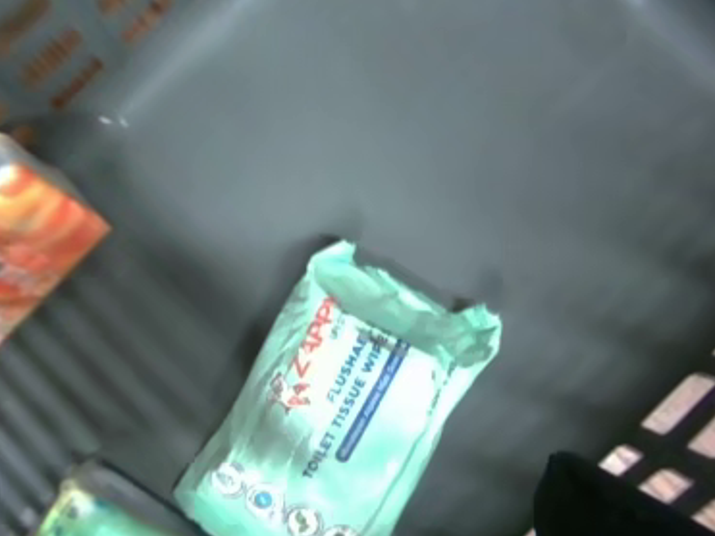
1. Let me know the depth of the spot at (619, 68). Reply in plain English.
The spot at (619, 68) is at a depth of 26.7 centimetres.
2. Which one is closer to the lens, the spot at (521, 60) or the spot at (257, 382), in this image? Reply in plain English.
Depth-wise, of the spot at (521, 60) and the spot at (257, 382), the nearer is the spot at (257, 382).
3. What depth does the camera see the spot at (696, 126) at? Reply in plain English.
The camera sees the spot at (696, 126) at a depth of 26.7 centimetres.
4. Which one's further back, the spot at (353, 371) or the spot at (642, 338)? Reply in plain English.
As for the spot at (353, 371) and the spot at (642, 338), the farther away is the spot at (642, 338).
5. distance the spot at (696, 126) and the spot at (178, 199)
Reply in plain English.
The vector from the spot at (696, 126) to the spot at (178, 199) has a length of 20.7 centimetres.
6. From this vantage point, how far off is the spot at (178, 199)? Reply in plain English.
The camera is separated from the spot at (178, 199) by 24.5 centimetres.
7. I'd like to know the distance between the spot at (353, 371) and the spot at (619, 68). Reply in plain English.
The Euclidean distance from the spot at (353, 371) to the spot at (619, 68) measures 16.4 centimetres.
